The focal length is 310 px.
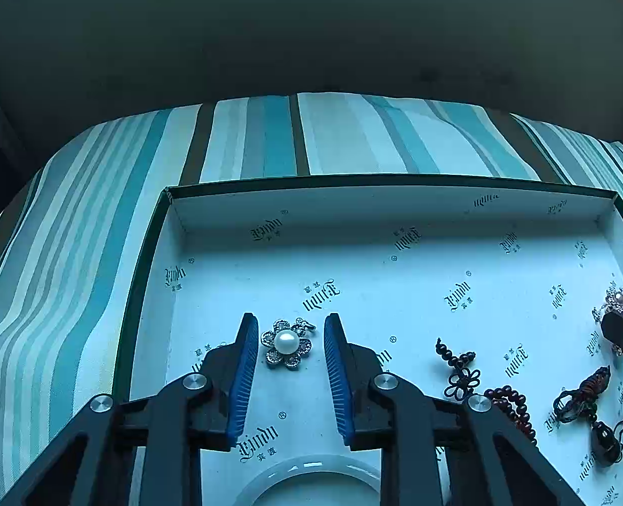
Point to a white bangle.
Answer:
(240,500)

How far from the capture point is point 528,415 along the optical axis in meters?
0.102

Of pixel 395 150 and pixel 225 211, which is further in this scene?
pixel 395 150

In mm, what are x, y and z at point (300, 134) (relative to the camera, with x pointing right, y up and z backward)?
(-8, 97, -240)

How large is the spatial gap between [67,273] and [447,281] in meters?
0.242

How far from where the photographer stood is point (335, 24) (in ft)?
1.315

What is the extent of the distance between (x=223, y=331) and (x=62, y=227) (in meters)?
0.179

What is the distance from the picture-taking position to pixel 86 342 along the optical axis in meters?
0.130

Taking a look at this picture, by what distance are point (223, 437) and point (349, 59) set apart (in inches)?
21.78

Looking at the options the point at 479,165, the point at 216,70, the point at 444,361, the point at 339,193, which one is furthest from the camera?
the point at 216,70

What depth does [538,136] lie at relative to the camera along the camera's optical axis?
0.280 m

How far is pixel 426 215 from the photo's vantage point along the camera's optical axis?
0.164 meters

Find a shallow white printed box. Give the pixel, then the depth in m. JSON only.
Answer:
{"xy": [392, 180], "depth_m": 0.149}

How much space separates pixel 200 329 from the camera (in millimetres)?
135

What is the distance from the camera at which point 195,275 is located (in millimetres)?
151

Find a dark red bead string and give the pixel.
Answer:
(513,405)

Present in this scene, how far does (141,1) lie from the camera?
30.5 centimetres

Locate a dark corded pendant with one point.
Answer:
[583, 400]

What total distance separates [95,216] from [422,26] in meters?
0.553

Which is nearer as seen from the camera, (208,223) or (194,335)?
(194,335)

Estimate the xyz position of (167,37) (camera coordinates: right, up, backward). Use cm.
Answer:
(-22.9, 35.1, -37.1)
